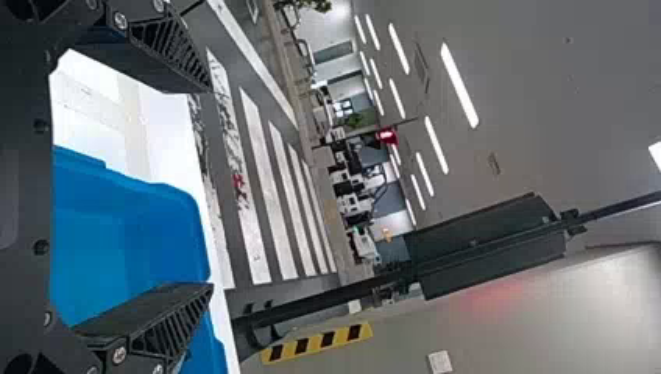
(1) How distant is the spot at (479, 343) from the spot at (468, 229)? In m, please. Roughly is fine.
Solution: About 0.9m
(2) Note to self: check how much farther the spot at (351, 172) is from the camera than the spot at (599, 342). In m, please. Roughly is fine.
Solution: About 6.5m
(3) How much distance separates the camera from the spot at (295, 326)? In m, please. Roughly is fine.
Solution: About 3.2m
